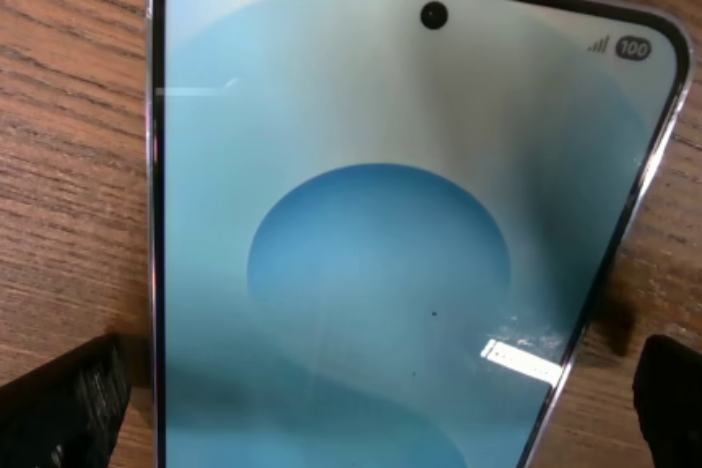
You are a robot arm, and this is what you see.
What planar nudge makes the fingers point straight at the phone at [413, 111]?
Right by 0.5 cm, then up by 4.7 cm
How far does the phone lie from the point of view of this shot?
7.7 cm
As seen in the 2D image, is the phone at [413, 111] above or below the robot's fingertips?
Above
